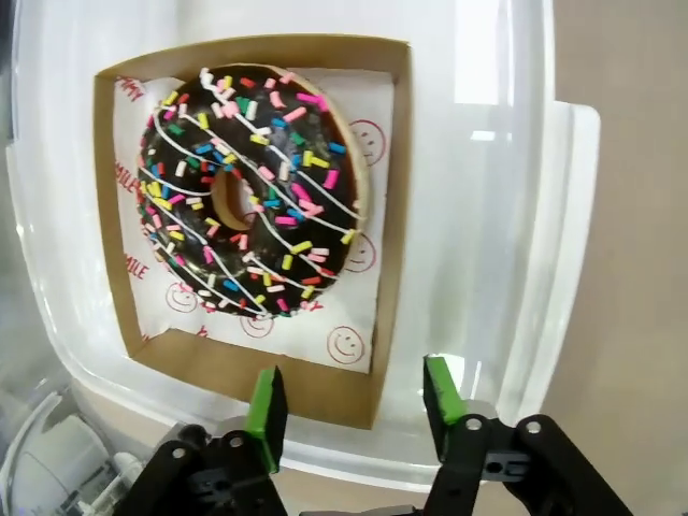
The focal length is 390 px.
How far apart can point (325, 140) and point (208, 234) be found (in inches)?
2.20

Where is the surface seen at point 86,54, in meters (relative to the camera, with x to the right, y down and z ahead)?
(-0.142, -0.116, 0.160)

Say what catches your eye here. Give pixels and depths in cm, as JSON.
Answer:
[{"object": "square brown carton", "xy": [393, 194], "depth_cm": 13.9}]

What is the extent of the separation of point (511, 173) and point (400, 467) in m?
0.146

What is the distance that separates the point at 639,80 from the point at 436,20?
3.30 inches

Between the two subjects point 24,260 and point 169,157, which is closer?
point 169,157

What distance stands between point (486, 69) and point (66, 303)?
28.7 centimetres

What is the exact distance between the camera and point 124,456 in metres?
0.303

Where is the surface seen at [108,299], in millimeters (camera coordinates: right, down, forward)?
(-150, 24, 217)

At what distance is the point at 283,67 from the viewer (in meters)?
0.129

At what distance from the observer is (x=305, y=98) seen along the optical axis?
0.110 m

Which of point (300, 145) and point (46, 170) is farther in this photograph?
point (46, 170)

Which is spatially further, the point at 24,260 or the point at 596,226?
the point at 24,260

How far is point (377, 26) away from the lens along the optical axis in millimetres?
124

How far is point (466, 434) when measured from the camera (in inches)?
3.78

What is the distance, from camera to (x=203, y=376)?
0.177m

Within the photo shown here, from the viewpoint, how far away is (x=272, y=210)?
11.6 centimetres

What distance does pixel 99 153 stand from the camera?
0.470ft
